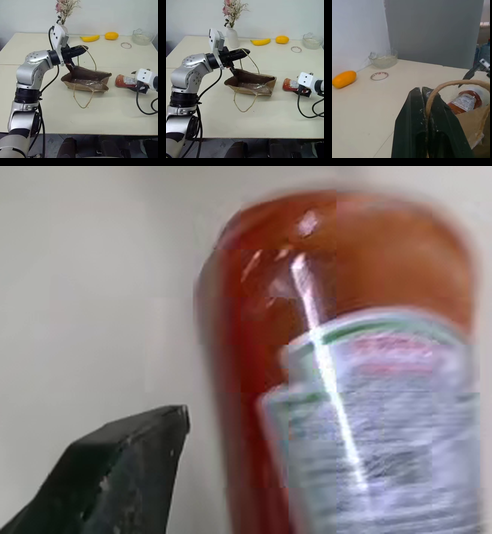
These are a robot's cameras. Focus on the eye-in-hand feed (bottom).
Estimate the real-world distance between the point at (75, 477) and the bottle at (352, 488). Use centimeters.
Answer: 5.5
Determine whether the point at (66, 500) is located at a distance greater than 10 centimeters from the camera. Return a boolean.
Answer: False
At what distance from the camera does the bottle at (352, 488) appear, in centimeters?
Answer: 10.9
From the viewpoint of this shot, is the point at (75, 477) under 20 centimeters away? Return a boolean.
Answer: True
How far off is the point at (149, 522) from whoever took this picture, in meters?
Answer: 0.085
